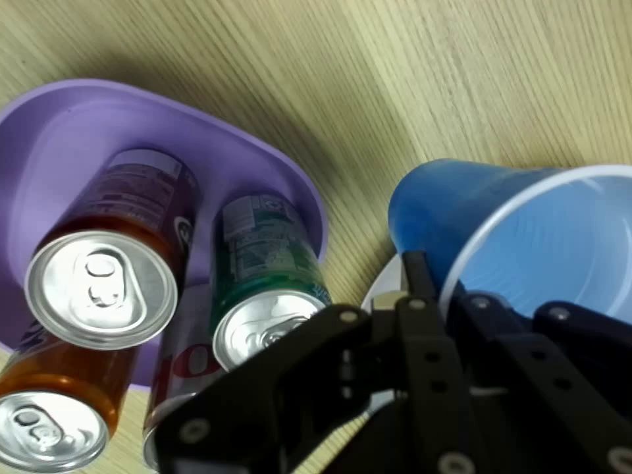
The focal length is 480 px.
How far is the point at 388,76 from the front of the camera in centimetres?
27.1

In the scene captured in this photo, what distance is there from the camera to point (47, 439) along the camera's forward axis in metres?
0.216

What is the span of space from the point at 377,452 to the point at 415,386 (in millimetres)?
14

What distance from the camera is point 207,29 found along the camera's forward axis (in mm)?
249

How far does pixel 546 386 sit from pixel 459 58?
0.225m

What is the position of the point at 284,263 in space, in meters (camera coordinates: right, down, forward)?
(-0.014, 0.012, 0.218)

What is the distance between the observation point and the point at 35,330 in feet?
0.783

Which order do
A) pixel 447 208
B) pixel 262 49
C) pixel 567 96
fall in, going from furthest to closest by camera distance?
pixel 567 96 → pixel 262 49 → pixel 447 208

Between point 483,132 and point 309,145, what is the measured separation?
0.107 metres

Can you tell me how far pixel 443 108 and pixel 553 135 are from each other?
0.077 metres

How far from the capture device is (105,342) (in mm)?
201

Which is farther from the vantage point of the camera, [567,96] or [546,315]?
[567,96]

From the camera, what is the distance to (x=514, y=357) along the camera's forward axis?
98 mm

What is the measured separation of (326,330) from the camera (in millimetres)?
116

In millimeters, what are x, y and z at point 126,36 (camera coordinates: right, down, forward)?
(-95, -101, 247)

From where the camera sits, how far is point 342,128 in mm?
282

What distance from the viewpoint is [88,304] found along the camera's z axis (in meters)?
0.193

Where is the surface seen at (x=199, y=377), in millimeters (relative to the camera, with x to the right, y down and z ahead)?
(-57, 68, 237)

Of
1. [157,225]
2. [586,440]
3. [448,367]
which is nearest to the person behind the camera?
[586,440]

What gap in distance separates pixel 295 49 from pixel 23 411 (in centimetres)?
21.3

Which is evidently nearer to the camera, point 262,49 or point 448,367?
point 448,367

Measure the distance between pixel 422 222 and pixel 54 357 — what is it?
6.77 inches
